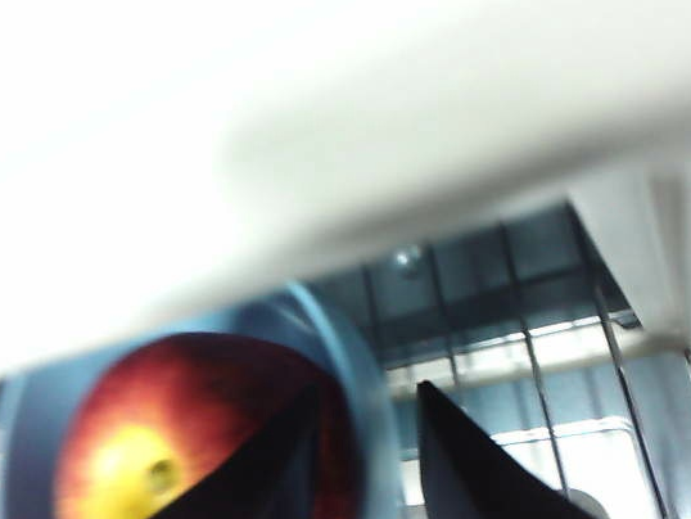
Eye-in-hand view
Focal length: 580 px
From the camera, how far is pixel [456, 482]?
3.3 in.
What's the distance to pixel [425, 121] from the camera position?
1.7 in.
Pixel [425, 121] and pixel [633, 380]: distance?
7.3 in
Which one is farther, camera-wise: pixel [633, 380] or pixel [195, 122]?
Pixel [633, 380] is the more distant one.
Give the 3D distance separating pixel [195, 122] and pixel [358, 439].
The distance is about 3.4 in.
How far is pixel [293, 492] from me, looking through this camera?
Roughly 3.7 in.
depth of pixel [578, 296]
Close to 7.0 in.
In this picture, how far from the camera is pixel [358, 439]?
Maybe 4.7 in.
